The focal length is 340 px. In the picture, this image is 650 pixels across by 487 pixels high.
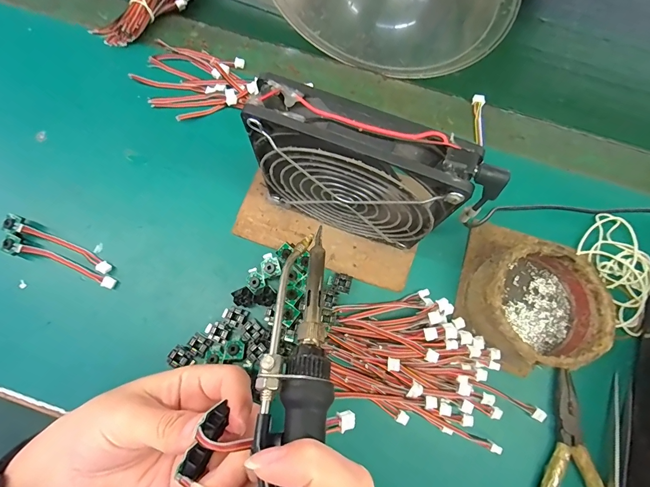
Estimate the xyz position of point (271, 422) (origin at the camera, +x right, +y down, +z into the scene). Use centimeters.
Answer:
(-2.1, 7.2, 13.6)

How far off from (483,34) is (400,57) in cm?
8.2

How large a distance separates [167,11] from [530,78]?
0.35m

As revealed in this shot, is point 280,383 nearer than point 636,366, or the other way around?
point 280,383

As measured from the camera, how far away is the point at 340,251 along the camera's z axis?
271mm

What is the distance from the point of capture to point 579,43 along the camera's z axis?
0.34m

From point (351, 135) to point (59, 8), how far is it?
36.7cm

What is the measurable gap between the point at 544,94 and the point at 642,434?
0.29 m

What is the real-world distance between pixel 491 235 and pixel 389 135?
0.538ft

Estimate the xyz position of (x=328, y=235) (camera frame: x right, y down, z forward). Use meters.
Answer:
(0.003, -0.006, 0.273)

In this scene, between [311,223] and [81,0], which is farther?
[81,0]

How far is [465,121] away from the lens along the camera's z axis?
0.30 m

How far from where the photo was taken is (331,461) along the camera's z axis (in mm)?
120

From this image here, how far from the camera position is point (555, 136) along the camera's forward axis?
1.001ft

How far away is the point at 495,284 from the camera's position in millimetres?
229

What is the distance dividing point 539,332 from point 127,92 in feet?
1.30

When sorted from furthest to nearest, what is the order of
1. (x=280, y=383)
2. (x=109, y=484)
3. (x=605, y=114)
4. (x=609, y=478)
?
(x=605, y=114) > (x=609, y=478) > (x=109, y=484) > (x=280, y=383)

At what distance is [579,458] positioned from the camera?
234 millimetres

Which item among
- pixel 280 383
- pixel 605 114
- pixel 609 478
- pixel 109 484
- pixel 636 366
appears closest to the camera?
pixel 280 383

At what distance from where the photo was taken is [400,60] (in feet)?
0.99

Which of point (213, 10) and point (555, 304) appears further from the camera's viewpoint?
point (213, 10)

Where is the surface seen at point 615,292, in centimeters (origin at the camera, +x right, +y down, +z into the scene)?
(22.8, 3.8, 26.7)

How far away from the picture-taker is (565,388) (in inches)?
9.68
